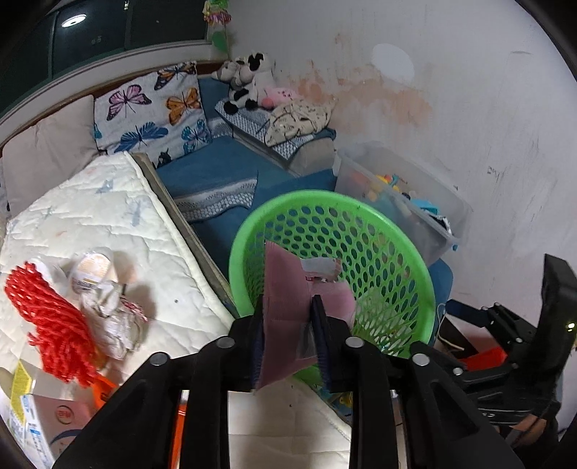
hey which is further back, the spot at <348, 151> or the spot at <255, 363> The spot at <348, 151>
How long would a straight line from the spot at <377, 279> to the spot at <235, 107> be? 1092 mm
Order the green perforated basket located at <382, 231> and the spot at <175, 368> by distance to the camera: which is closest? The spot at <175, 368>
